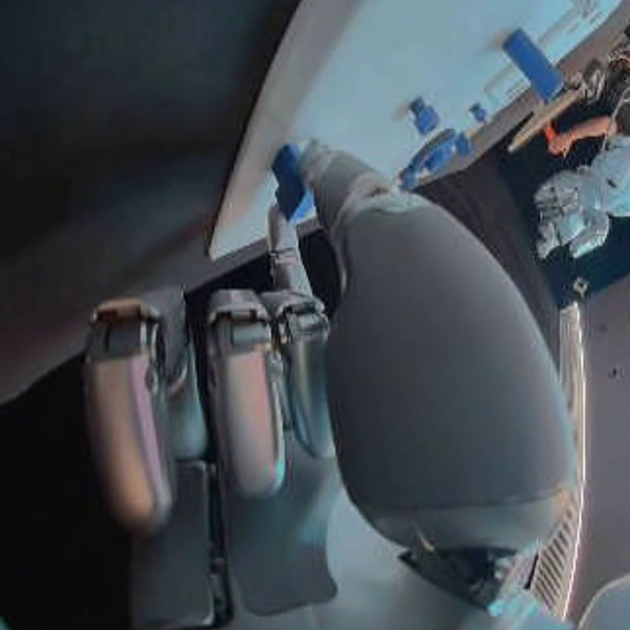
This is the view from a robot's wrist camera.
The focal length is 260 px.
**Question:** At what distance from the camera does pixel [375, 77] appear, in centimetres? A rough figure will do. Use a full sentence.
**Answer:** The camera's distance to pixel [375, 77] comes out to 8 cm.

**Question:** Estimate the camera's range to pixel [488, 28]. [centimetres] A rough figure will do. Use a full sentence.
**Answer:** The camera is separated from pixel [488, 28] by 7 cm.

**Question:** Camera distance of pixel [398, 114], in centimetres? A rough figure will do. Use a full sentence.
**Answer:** Looking through the camera, pixel [398, 114] is about 12 cm away.

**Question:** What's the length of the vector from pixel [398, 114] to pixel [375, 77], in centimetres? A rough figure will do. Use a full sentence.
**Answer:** The distance of pixel [398, 114] from pixel [375, 77] is about 5 cm.

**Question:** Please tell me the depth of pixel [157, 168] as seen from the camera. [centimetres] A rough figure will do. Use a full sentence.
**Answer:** By my estimate, pixel [157, 168] is 9 cm from the camera.

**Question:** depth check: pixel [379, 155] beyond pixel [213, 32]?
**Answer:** yes

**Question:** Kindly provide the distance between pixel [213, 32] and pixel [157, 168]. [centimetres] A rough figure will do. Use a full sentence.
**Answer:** From pixel [213, 32] to pixel [157, 168] it is 5 cm.

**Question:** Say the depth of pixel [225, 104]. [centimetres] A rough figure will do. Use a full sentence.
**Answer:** The range from the camera to pixel [225, 104] is 8 cm.

